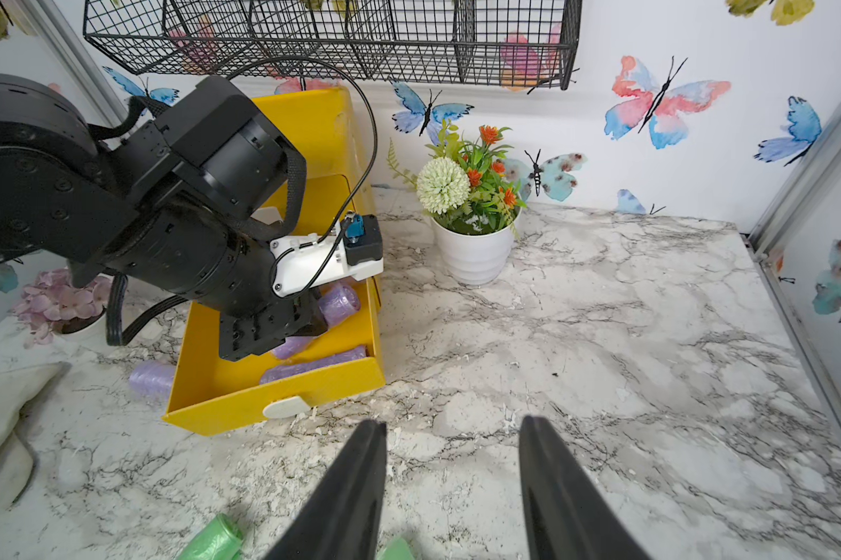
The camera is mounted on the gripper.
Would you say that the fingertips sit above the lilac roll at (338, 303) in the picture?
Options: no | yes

no

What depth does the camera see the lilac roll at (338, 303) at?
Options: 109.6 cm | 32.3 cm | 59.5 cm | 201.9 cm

32.3 cm

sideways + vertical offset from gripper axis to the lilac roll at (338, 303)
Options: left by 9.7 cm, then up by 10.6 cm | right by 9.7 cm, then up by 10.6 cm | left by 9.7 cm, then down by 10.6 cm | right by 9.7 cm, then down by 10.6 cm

left by 9.7 cm, then down by 10.6 cm

